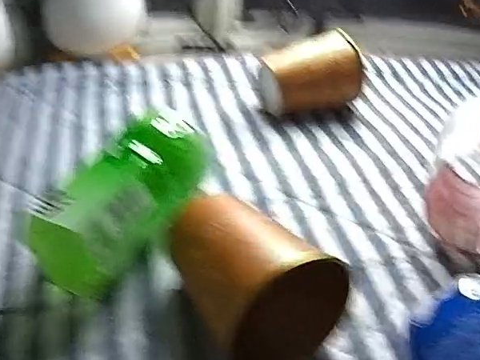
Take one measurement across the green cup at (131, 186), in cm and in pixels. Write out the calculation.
Physical size ≈ 13.0 cm
Opposite edges: (43, 276), (192, 126)
Size in pixels = √((192 − 43)² + (276 − 126)²) = 211 px
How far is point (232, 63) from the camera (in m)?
0.526
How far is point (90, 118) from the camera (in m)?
0.423
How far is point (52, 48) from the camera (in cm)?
53.6
